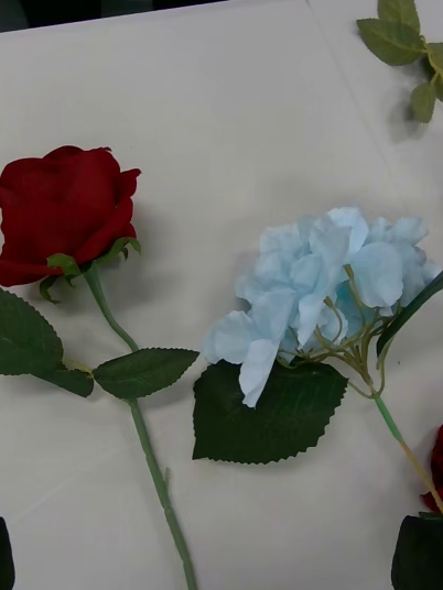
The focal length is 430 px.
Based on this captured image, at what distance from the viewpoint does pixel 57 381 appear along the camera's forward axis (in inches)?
9.50

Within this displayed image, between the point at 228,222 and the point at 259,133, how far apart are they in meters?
0.080

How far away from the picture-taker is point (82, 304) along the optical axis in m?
0.272

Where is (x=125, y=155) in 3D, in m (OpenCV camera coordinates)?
(-0.068, -0.098, 0.305)

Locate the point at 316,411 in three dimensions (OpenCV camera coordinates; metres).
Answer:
(0.052, 0.064, 0.236)

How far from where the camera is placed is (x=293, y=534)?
273 mm

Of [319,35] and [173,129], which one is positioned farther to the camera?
[319,35]

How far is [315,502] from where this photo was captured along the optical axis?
0.282 metres

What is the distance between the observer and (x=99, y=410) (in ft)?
0.851

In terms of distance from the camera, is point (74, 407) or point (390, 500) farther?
point (390, 500)

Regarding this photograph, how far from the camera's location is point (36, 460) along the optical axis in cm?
24.3

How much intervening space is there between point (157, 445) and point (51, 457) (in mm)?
63

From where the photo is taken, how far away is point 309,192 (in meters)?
0.339

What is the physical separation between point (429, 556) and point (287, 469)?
0.202 m

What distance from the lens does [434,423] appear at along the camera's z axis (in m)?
0.320

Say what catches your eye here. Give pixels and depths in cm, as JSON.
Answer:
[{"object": "blue hydrangea", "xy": [319, 284], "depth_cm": 23.0}]

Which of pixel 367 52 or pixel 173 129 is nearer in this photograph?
pixel 173 129

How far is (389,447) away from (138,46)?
1.140 feet
